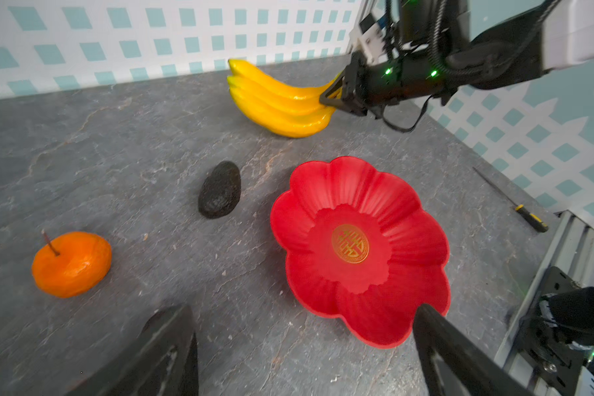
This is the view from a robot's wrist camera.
Prompt: choose one, left or right: which side of the orange near (71, 263) is the dark avocado on in the picture?
a: left
b: right
Response: b

Prompt: Across the image, toward the red flower-shaped fruit bowl near (358, 191), which way does the dark avocado need to go? Left or right?
a: right
b: left
Response: a

Prompt: Picture-wise, does getting the orange near (71, 263) to the dark avocado require moving it down or up?
a: down
b: up
Response: b

Prompt: Tell me whether the orange near (71, 263) has to head closer to the camera or farther from the camera to reach the red flower-shaped fruit bowl near (358, 191).
a: farther
b: closer
Response: a

Prompt: To get to the orange near (71, 263), what vertical direction in the photo does the red flower-shaped fruit bowl near (358, 191) need to move in?
a: down
b: up
Response: a

